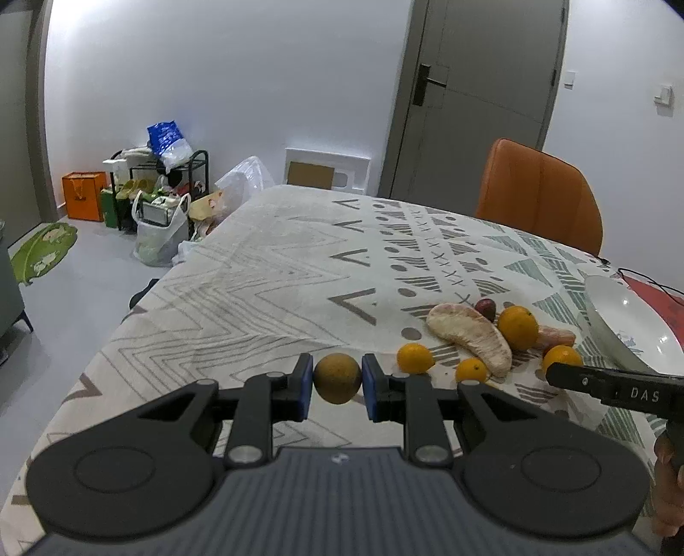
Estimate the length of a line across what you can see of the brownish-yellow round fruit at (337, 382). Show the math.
Physical size ≈ 2.2 cm
Endpoints: (337, 353), (337, 404)
Apparent size = 404 − 353 = 51 px
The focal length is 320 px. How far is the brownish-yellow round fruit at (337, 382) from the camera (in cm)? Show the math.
Depth = focal length × physical size / apparent size = 320 × 2.2 / 51 = 13.8 cm
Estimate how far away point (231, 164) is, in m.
1.665
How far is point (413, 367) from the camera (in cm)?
22.2
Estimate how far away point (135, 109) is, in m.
1.447
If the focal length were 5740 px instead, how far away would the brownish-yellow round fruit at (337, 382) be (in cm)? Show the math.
Depth = focal length × physical size / apparent size = 5740 × 2.2 / 51 = 247.6 cm
